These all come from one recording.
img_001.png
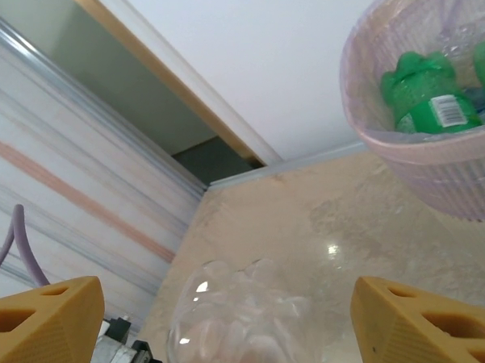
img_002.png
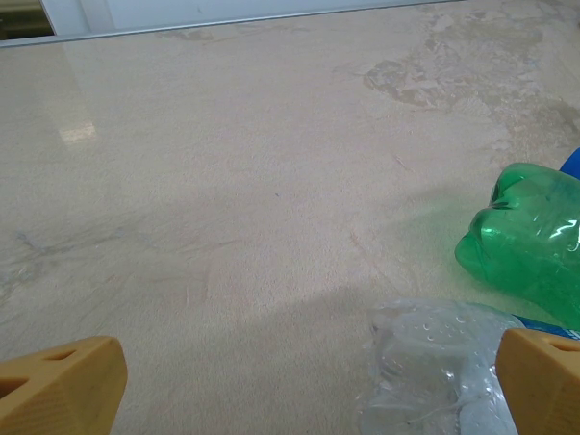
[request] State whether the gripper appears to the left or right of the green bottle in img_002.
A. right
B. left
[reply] B.
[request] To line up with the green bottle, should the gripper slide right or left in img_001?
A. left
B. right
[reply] B.
